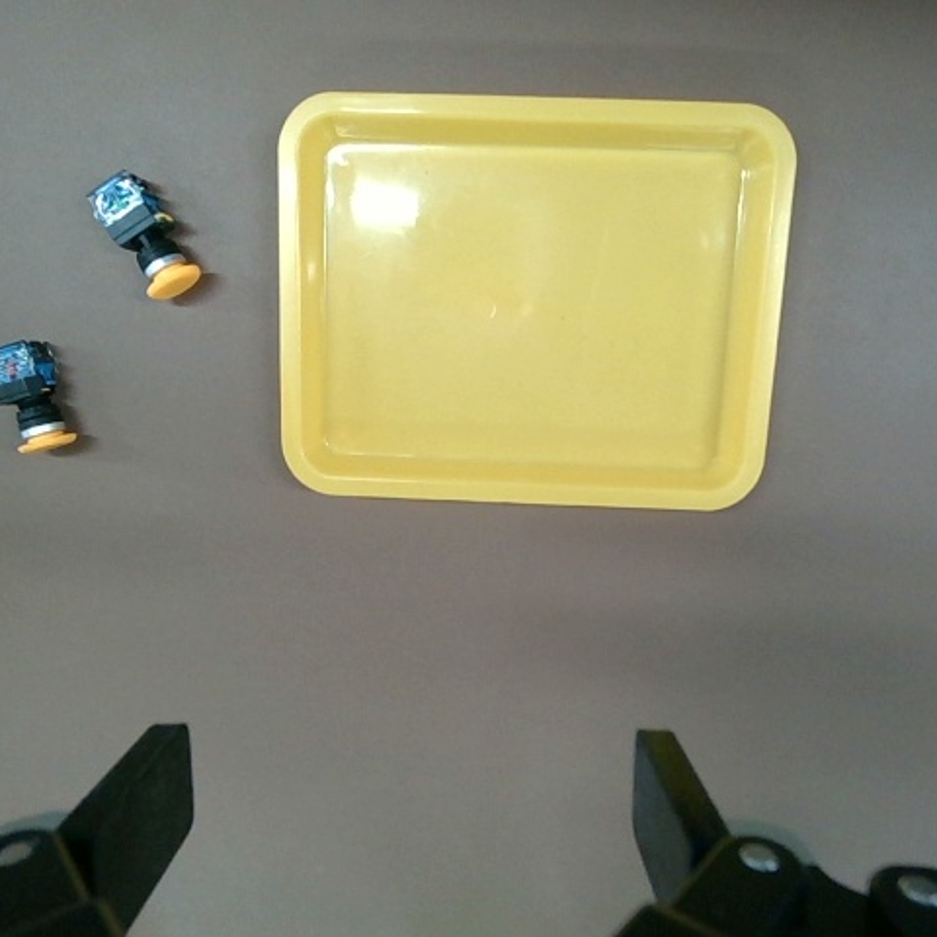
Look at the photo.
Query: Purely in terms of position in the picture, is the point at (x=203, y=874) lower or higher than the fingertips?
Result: lower
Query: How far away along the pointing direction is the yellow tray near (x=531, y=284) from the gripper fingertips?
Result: approximately 38.2 cm
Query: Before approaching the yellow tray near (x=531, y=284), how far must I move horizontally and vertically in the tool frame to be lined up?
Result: 5.8 cm to the right, 14.7 cm up
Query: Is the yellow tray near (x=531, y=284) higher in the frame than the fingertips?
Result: yes
